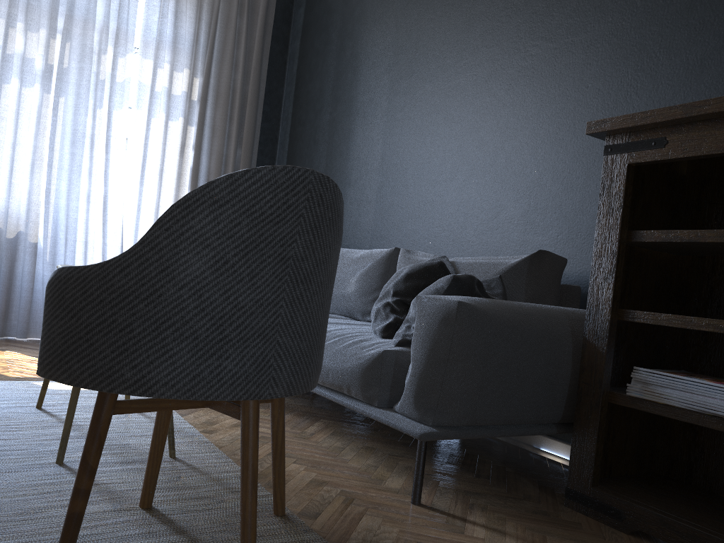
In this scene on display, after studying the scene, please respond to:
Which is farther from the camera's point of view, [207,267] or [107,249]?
[107,249]

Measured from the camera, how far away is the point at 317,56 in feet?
15.2

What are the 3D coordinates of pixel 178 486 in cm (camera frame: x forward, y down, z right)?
(169, 55, -50)

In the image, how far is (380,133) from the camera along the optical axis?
3788mm

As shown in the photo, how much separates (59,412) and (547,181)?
213cm

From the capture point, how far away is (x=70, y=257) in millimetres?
4102

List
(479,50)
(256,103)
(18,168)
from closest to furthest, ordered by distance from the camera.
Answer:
(479,50) → (18,168) → (256,103)

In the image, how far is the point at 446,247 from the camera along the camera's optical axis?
316 centimetres

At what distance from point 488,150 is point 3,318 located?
3134mm

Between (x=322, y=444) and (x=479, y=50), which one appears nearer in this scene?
(x=322, y=444)

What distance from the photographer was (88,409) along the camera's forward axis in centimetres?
241

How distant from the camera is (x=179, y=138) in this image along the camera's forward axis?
4.50m

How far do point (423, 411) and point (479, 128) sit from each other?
67.9 inches

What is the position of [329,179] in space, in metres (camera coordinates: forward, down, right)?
(1.24, -0.20, -0.06)

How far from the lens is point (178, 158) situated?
4505mm

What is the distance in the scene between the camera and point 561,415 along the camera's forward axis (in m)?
1.97

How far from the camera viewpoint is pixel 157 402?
131 centimetres

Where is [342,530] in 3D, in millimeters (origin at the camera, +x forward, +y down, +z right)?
(1525, 606, -47)

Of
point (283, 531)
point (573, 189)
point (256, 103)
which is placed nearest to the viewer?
point (283, 531)

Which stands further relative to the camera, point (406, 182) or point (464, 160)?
point (406, 182)

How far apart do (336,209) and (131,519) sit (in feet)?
2.81

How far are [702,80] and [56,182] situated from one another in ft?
12.1

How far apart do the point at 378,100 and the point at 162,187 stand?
167 centimetres
